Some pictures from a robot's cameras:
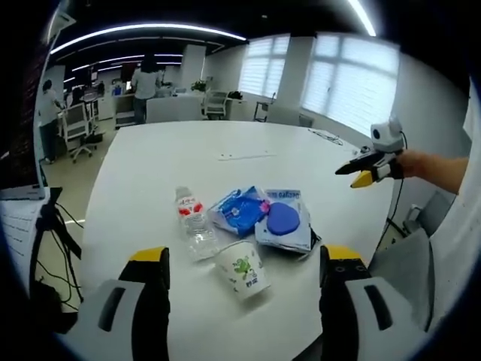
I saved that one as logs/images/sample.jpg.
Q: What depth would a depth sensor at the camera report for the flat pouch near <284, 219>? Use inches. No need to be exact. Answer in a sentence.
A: Its depth is about 13 inches.
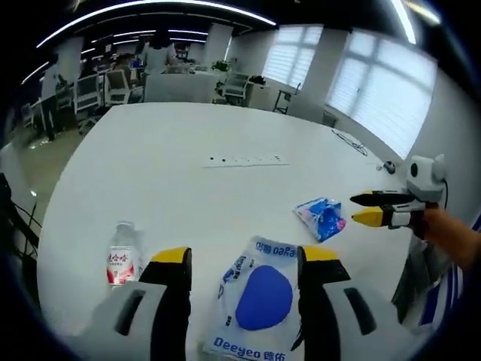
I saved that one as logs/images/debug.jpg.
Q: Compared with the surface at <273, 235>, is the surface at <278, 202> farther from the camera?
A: yes
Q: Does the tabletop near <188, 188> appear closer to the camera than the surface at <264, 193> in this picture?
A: yes
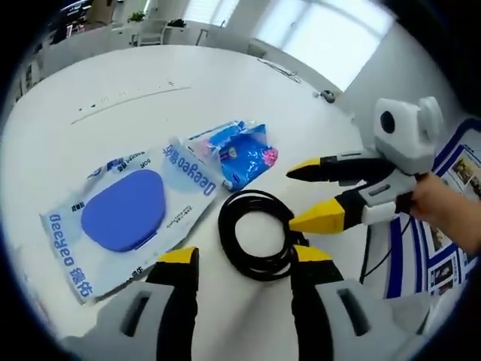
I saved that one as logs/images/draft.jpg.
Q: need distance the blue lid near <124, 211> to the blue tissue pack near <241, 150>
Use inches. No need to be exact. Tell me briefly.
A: Estimated: 7 inches.
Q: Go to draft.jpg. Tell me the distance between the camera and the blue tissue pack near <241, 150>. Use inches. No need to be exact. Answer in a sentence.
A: The camera is 10 inches from the blue tissue pack near <241, 150>.
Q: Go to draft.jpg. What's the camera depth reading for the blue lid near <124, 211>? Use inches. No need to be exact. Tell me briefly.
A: Approximately 5 inches.
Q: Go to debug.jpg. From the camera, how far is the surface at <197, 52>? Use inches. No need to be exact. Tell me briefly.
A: Approximately 151 inches.
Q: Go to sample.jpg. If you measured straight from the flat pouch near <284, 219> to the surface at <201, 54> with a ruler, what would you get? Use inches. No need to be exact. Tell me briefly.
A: Around 245 inches, point to point.
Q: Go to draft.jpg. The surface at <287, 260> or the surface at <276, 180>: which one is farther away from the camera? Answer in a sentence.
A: I'd go with the surface at <276, 180>.
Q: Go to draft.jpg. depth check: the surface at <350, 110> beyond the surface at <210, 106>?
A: yes
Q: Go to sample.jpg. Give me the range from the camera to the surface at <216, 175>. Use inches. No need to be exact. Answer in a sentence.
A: I'd estimate 19 inches.
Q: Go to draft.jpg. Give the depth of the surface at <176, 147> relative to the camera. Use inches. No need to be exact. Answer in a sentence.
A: It's roughly 7 inches from the lens.
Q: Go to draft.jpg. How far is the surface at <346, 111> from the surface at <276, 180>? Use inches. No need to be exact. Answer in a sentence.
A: The distance is about 84 inches.
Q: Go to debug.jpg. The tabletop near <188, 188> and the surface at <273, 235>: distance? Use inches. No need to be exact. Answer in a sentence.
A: It's about 8 inches.
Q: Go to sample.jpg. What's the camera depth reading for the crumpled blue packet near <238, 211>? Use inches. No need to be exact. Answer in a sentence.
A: That's 13 inches.
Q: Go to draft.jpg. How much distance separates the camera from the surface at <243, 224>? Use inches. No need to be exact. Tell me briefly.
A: Maybe 7 inches.
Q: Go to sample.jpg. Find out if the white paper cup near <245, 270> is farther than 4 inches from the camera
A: yes
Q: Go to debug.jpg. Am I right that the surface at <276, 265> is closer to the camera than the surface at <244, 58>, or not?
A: yes
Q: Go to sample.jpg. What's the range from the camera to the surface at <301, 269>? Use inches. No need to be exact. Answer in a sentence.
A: I'd say 10 inches.
